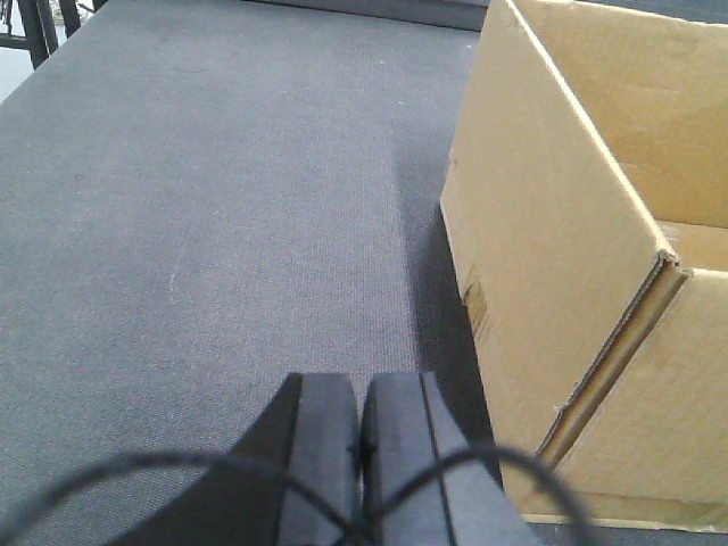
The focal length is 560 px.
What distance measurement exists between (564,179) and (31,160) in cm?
48.2

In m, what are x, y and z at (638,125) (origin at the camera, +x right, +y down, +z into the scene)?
(0.264, -0.113, 0.518)

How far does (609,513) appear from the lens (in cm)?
31.2

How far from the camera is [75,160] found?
0.543m

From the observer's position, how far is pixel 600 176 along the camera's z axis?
24.7 centimetres

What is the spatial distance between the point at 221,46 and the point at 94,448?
0.641m

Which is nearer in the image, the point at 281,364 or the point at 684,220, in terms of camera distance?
the point at 281,364

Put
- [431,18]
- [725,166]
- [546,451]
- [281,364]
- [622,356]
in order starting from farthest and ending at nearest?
[431,18]
[725,166]
[281,364]
[546,451]
[622,356]

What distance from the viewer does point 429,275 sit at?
1.581 ft

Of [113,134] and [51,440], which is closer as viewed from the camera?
[51,440]

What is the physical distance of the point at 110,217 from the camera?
1.587ft

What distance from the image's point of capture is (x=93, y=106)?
628 mm

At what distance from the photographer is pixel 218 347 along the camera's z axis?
1.288 feet

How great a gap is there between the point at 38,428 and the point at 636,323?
323 mm

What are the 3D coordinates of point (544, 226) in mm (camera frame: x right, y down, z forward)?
(103, -12, 301)

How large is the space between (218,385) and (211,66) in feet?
1.697

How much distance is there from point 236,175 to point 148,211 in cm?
9.7

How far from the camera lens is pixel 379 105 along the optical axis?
0.730m

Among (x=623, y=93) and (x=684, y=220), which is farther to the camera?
(x=684, y=220)

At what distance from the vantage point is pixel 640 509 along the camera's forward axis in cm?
30.7

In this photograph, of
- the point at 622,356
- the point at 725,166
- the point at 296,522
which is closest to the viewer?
the point at 296,522

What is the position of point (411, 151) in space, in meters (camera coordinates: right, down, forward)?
(0.070, -0.111, 0.645)

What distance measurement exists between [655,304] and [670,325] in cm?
1.0
